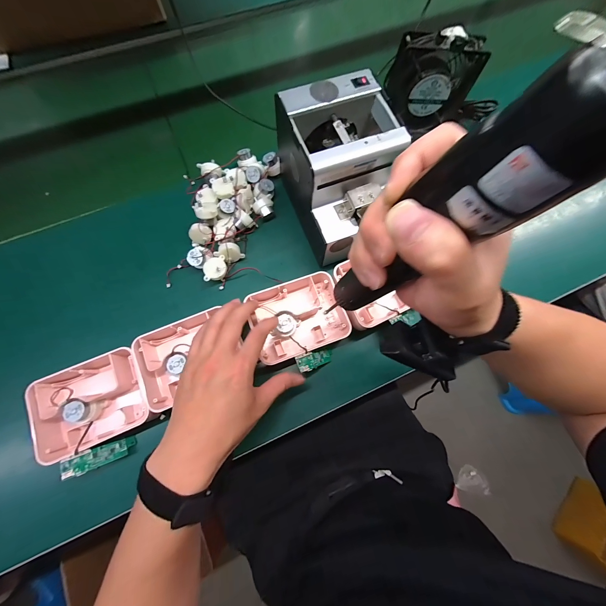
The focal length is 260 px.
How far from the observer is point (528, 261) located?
2.047 ft

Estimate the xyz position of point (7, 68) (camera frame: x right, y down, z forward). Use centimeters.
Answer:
(-60.4, -47.8, 52.2)

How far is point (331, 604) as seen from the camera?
1.032 ft

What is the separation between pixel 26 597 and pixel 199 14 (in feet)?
5.782

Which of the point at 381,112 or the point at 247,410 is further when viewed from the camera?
the point at 381,112

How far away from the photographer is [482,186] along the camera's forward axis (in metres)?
0.095

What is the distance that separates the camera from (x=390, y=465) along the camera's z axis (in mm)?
408

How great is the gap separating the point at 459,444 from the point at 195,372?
115.3cm

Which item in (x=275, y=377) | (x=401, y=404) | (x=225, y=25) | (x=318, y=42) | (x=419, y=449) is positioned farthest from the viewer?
(x=318, y=42)

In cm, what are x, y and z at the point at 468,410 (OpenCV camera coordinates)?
(64.8, 42.0, 99.9)

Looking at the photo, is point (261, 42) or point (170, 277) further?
point (261, 42)

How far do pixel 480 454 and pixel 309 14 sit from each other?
5.303ft

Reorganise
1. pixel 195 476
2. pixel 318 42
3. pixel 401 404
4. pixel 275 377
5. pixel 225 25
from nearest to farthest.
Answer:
pixel 195 476 → pixel 275 377 → pixel 401 404 → pixel 225 25 → pixel 318 42

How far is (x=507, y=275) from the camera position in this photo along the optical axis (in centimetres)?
65.6

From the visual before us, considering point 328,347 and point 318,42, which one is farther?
point 318,42

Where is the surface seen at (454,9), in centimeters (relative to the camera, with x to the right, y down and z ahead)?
(50.3, -97.5, 84.8)

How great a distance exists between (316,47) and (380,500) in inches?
49.37

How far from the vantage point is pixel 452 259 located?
0.353ft

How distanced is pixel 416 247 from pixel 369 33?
111.9 centimetres

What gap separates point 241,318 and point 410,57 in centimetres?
42.9

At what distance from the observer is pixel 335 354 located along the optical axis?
1.240ft

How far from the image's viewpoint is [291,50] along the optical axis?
86.1 centimetres

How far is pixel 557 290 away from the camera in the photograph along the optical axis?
2.013 ft
